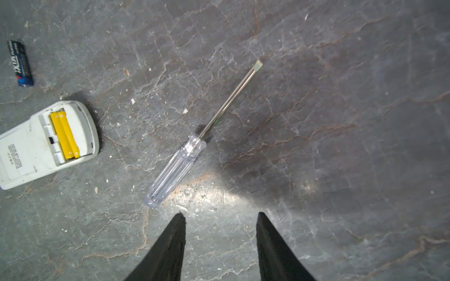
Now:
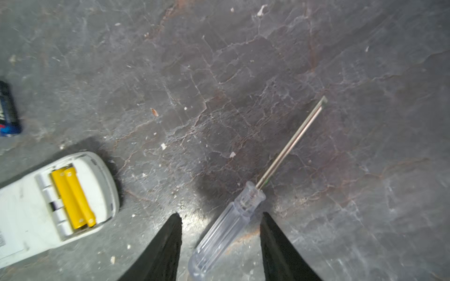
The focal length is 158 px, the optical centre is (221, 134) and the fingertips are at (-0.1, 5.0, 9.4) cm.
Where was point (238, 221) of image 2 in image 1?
[183, 165]
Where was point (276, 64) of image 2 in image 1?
[224, 30]
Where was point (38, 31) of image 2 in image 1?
[43, 1]
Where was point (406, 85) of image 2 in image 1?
[340, 53]
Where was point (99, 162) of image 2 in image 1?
[84, 109]
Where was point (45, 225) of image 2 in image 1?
[45, 153]
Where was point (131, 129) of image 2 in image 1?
[109, 85]
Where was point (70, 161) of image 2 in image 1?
[62, 106]
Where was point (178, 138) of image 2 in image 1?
[144, 95]
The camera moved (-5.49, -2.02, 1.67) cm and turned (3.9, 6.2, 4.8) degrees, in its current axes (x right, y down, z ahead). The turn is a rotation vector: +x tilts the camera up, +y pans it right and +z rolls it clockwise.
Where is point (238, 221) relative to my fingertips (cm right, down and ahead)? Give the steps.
In image 1: (183, 165)
Lens distortion: small
With the camera's turn undone = (183, 165) rotated by (-3.9, -6.2, -4.8) degrees = (167, 182)
Parallax in x = 167 - 238 = -71 px
Pixels from centre = 167 - 221 = -54 px
Depth = (focal length × move right - pixels from centre × move ahead) / parallax = (158 × (-5.49) - (-54) × 1.67) / (-71) = (-867.42 - (-90.18)) / (-71) = -777.24 / (-71) = 10.9 cm
Right of the camera ≈ 1.2 cm
Down from the camera ≈ 5.7 cm
Offset = (right, down, depth) - fingertips = (1.2, 5.7, 10.9) - (-0.1, 5.0, 9.4) = (1.3, 0.7, 1.5) cm
Between the fingers? maybe
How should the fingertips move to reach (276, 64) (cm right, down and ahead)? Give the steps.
In image 1: (224, 30)
Lens distortion: small
With the camera's turn undone = (224, 30) rotated by (-3.9, -6.2, -4.8) degrees = (199, 45)
Parallax in x = 199 - 276 = -77 px
Pixels from centre = 199 - 221 = -22 px
Depth = (focal length × move right - pixels from centre × move ahead) / parallax = (158 × (-5.49) - (-22) × 1.67) / (-77) = (-867.42 - (-36.74)) / (-77) = -830.68 / (-77) = 10.8 cm
Right of the camera ≈ 3.8 cm
Down from the camera ≈ -4.5 cm
Offset = (right, down, depth) - fingertips = (3.8, -4.5, 10.8) - (-0.1, 5.0, 9.4) = (3.9, -9.5, 1.4) cm
Between the fingers? no
